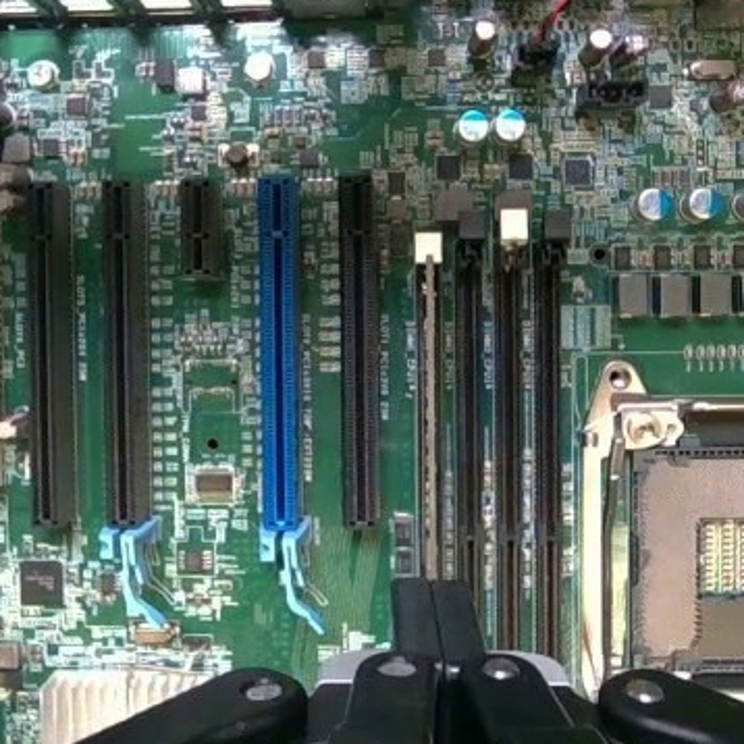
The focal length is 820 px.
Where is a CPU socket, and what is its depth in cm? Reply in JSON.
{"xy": [726, 522], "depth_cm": 21.2}
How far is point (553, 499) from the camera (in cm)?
21.2
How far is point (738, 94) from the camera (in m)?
0.200
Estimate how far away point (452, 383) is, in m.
0.214
